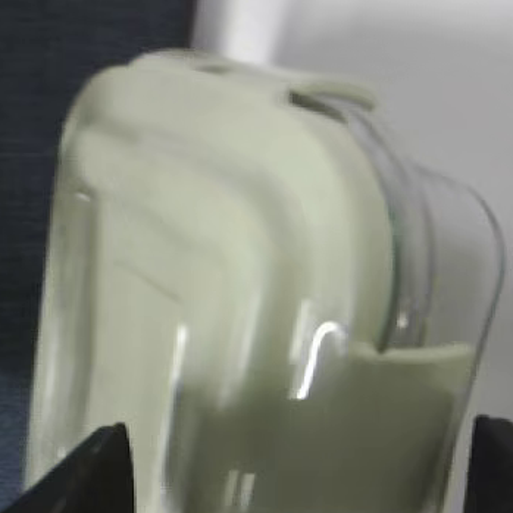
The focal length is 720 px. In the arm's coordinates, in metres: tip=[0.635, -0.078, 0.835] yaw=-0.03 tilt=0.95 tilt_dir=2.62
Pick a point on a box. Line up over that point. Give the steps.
Box: at (259, 354)
Where the gripper would land: (297, 465)
Error right in the picture ~ 0.009 m (measured in the arm's xy plane; from this camera angle, the point appears left of the landing spot)
Error up in the picture ~ 0.020 m
Picture right, in the arm's axes = (cos(yaw), sin(yaw)) = (cos(-0.03), sin(-0.03)) = (1.000, -0.030)
Picture up, in the arm's axes = (-sin(yaw), cos(yaw)) = (0.030, 1.000)
Move = error right * picture right + error up * picture up = 0.009 * (1.000, -0.030) + 0.020 * (0.030, 1.000) = (0.010, 0.020) m
Target = tip + move = (0.635, -0.078) + (0.010, 0.020) = (0.645, -0.058) m
Length of the move = sqrt(0.010**2 + 0.020**2) = 0.022 m
Already lined up (within 0.02 m)? 0.022 >= 0.02, so no
